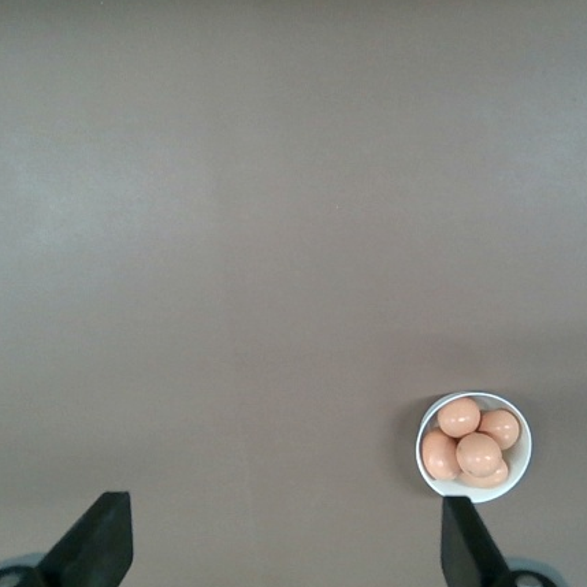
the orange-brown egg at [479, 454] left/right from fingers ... Right: 16.3 centimeters.
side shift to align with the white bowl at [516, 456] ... Right: 21.2 centimeters.
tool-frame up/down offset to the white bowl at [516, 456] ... Down: 13.1 centimeters.
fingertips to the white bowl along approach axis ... 36.8 centimeters.
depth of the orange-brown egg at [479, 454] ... 51.5 centimeters.
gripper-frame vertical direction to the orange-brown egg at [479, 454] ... Down.
